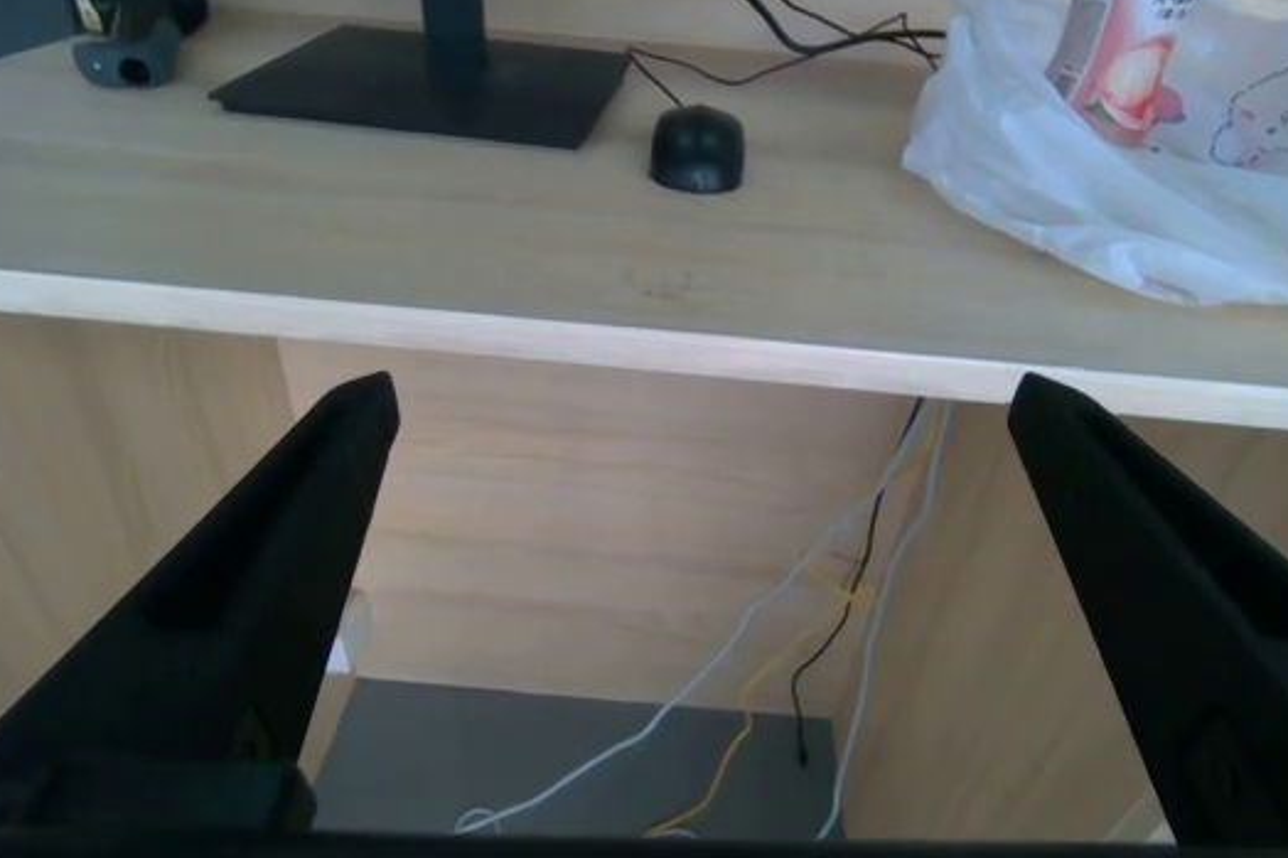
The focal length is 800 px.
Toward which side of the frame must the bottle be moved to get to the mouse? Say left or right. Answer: left
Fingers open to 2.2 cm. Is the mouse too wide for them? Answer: yes
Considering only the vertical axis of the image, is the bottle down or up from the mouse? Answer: up
